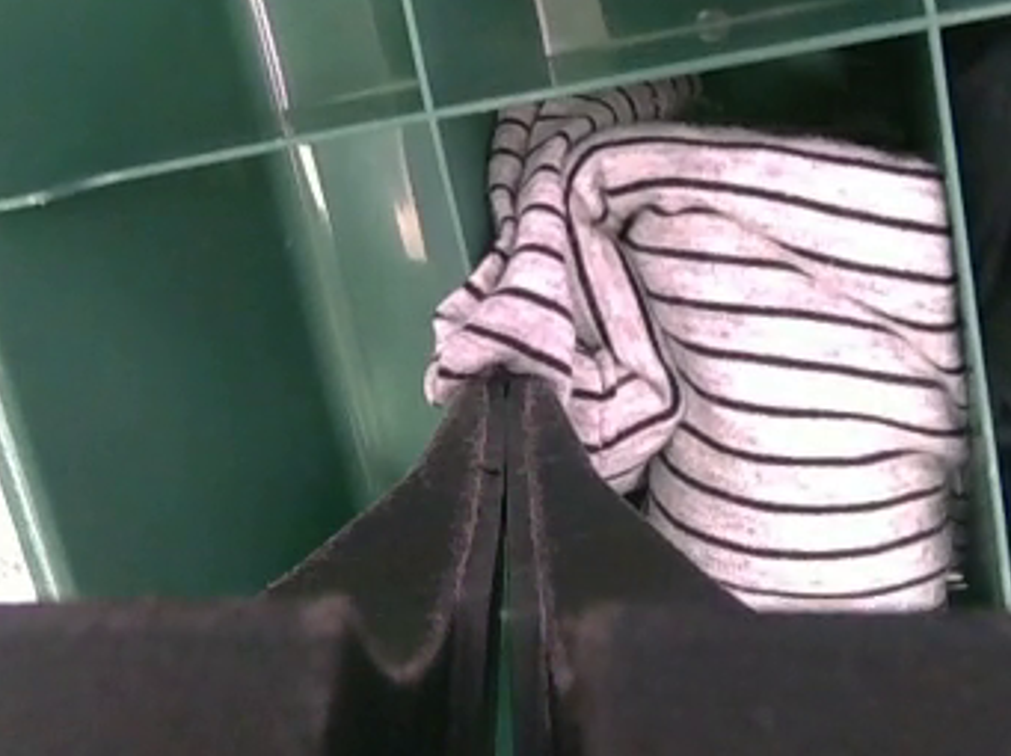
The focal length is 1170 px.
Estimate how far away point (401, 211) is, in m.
0.221
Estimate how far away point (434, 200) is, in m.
0.219
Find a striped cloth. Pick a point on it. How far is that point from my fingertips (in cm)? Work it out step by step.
Where the fingertips would meet: pixel (509, 403), depth ≈ 14.9 cm
Striped cloth: pixel (727, 297), depth ≈ 14.6 cm
Forward = object depth - fingertip depth = 14.6 - 14.9 = -0.3 cm
Right of the fingertips ≈ 2.7 cm
Down from the fingertips ≈ -1.4 cm
Total distance = sqrt(forward^2 + right^2 + down^2) = sqrt((-0.3)^2 + 2.7^2 + (-1.4)^2) = 3.1 cm
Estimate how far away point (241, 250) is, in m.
0.207
